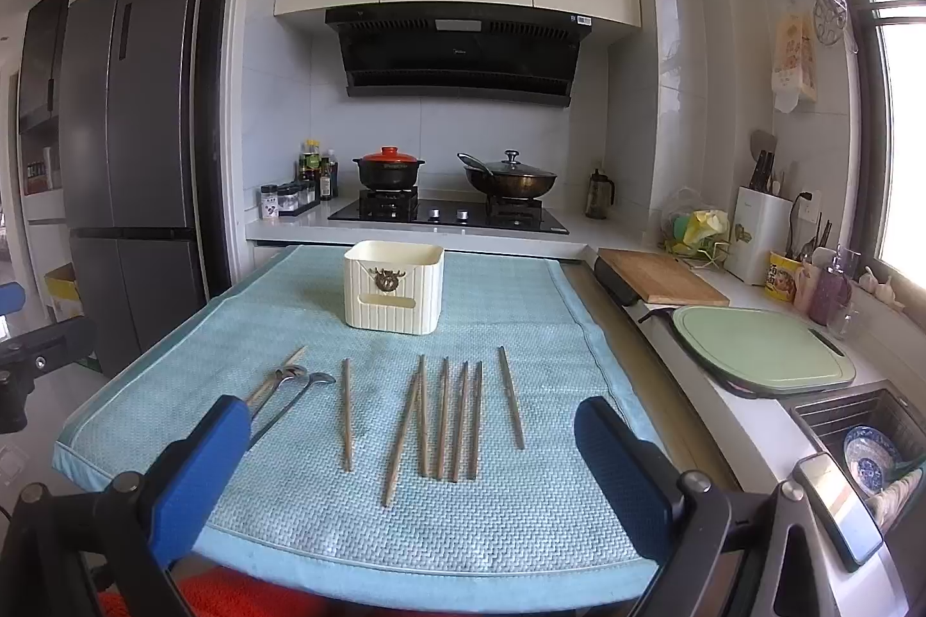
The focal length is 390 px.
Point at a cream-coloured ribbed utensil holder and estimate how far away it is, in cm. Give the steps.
Pixel: (393, 296)
Edges: (345, 284), (441, 290)
Size in the image = sqrt((441 - 345)^2 + (290 - 284)^2) = 96 px
True size ≈ 16.3 cm
Depth = focal length * true size / size in the image = 390 * 16.3 / 96 = 66.2 cm
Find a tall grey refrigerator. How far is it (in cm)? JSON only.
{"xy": [129, 145], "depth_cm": 107.6}
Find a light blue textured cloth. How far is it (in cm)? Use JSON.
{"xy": [481, 517], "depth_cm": 32.3}
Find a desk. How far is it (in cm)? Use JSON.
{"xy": [174, 395], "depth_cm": 47.1}
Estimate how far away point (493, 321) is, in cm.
73.0
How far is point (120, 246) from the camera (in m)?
1.220
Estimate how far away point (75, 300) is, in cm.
141.0
